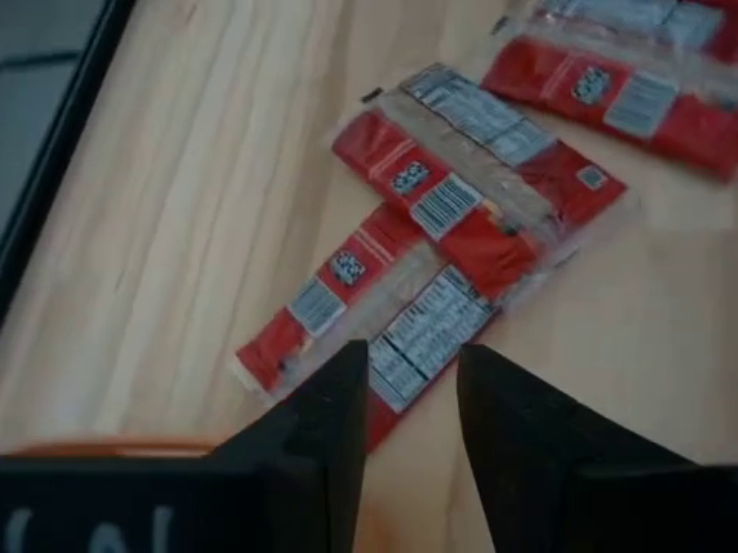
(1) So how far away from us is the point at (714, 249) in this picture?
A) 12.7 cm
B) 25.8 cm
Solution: B
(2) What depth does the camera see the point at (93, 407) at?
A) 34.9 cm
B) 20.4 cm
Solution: A
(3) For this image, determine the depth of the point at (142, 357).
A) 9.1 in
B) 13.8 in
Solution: B
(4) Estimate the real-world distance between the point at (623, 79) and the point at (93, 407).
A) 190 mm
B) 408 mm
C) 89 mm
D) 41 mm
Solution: B
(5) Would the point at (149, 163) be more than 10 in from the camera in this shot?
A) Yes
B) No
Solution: A
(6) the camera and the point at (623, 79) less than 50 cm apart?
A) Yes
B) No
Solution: A
